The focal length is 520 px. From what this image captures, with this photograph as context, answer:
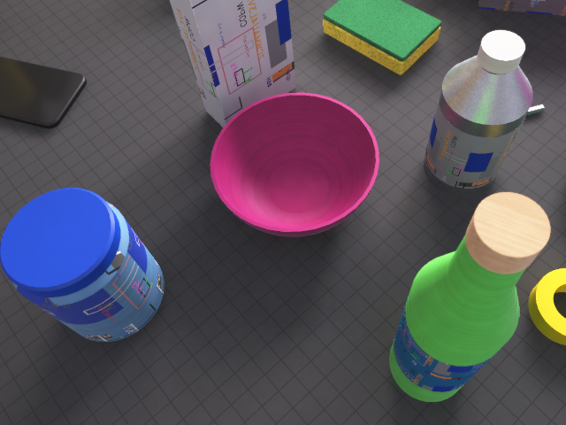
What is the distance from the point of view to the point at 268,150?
511 millimetres

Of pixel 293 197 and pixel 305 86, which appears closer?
pixel 293 197

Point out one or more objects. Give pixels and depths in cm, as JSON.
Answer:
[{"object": "bowl", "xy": [294, 164], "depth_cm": 50.9}, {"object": "phone", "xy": [12, 89], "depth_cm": 58.6}, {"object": "sponge", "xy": [383, 30], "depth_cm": 55.8}]

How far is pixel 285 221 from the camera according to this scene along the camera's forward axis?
18.78 inches

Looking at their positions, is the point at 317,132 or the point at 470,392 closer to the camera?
the point at 470,392

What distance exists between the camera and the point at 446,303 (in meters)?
0.261

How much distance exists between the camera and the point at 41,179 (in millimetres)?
533

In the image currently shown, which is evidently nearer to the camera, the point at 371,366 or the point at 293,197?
the point at 371,366

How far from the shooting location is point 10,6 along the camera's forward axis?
2.201ft

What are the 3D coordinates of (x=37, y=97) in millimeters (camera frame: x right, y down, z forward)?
(-264, -124, 577)

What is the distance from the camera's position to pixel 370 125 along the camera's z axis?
1.737 feet

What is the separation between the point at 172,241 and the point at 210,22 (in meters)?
0.193

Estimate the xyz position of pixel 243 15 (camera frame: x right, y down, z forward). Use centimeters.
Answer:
(-3.3, -16.6, 44.5)

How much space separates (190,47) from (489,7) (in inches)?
13.94

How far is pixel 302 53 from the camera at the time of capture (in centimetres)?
58.7

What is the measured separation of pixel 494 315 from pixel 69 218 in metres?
0.282

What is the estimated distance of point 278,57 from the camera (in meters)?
0.511

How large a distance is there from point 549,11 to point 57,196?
0.546 m
